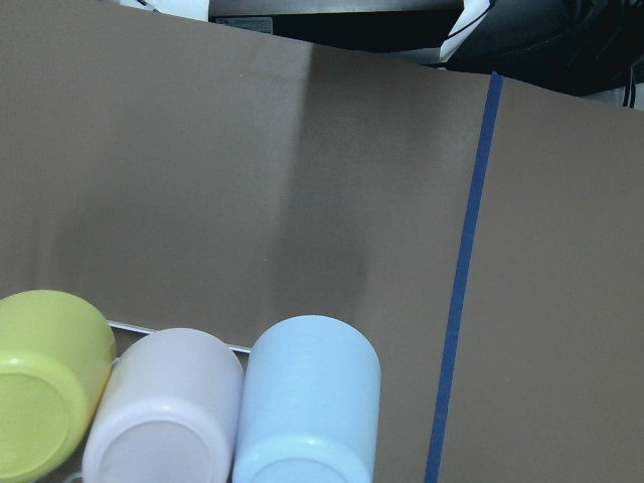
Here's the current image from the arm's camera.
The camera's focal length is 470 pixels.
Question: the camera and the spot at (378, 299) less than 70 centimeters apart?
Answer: Yes.

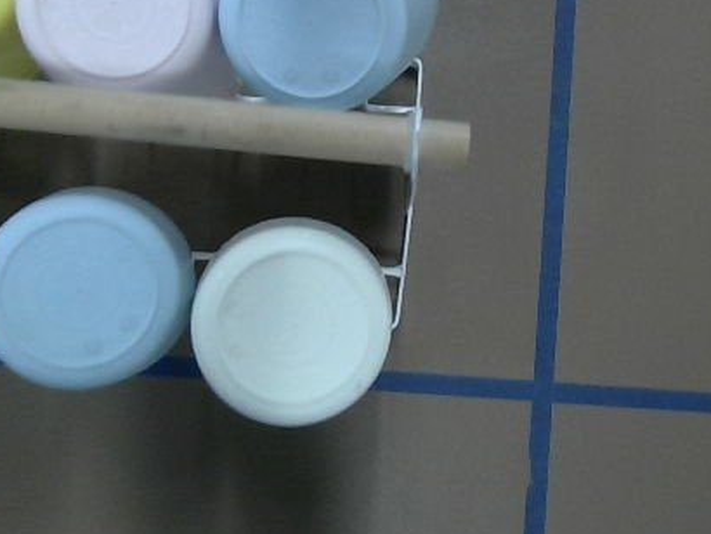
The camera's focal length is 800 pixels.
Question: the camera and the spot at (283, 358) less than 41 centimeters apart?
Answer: Yes.

